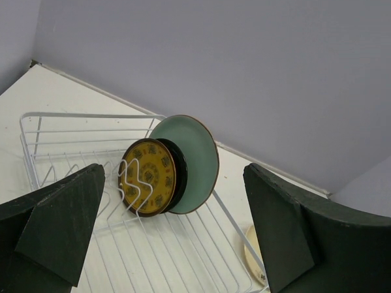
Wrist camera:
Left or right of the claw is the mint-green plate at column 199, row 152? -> right
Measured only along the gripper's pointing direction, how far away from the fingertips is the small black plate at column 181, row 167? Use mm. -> roughly 179 mm
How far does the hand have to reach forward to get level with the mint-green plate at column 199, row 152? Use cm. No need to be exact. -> roughly 20 cm
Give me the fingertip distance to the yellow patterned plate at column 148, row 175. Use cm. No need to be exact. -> roughly 35 cm
